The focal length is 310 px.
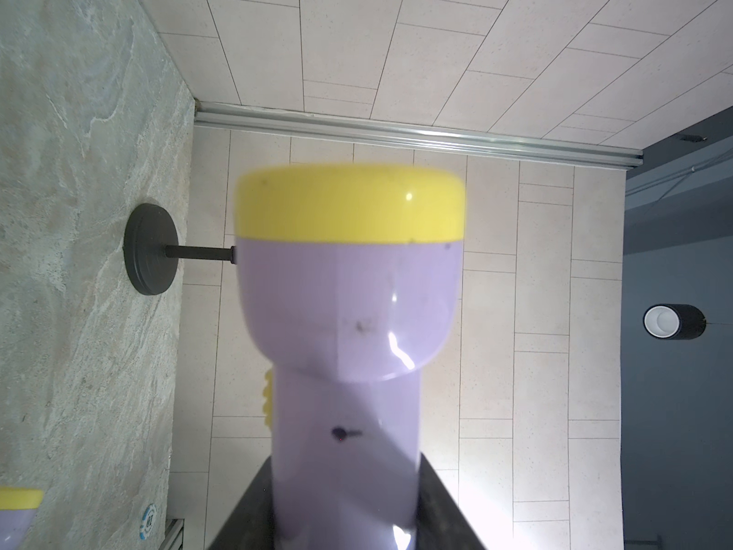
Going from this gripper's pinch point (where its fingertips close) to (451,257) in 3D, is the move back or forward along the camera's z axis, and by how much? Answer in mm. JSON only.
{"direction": "back", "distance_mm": 22}

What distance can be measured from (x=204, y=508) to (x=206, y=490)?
3.2 centimetres

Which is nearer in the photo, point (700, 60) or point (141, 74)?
point (141, 74)

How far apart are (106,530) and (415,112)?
2.432 ft

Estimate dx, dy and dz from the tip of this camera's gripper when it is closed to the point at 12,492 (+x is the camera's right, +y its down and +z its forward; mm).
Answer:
(-222, 76, 83)

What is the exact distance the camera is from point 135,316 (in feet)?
1.203

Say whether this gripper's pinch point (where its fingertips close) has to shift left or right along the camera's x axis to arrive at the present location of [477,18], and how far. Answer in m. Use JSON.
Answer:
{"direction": "right", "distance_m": 0.150}

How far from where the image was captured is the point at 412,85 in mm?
543

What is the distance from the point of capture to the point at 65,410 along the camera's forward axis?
0.260 meters

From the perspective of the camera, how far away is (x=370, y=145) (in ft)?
2.138

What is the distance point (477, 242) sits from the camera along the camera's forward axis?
681mm

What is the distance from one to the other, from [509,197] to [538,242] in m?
0.113

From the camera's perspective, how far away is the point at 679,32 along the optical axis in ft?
1.485

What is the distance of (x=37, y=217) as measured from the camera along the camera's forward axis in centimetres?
23.1

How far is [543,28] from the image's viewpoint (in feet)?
1.463

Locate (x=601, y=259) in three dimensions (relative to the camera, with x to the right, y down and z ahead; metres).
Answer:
(0.528, -0.031, 0.736)

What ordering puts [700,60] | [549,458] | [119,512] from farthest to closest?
[549,458] → [700,60] → [119,512]

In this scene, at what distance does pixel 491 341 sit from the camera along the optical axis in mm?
670

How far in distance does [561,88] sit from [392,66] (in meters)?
0.290

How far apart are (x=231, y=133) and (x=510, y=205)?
1.968 ft

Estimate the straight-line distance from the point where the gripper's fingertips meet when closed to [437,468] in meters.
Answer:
0.638

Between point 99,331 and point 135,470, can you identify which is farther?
point 135,470

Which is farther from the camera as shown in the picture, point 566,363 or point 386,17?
point 566,363

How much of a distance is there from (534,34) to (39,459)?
0.713m

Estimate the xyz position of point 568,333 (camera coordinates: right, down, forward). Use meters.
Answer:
(0.443, 0.123, 0.707)

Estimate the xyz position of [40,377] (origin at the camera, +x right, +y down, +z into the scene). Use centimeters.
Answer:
(-27.2, 8.0, 23.3)

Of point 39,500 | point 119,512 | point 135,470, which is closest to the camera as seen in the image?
point 39,500
